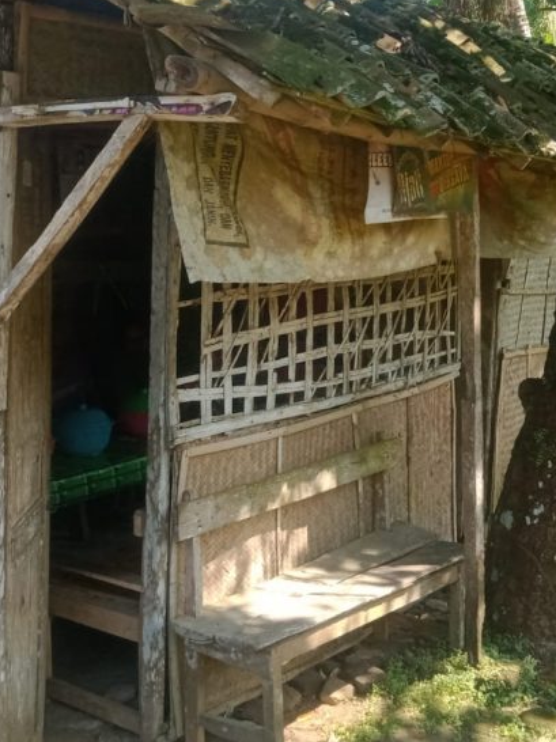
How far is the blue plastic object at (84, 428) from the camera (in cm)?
524.6
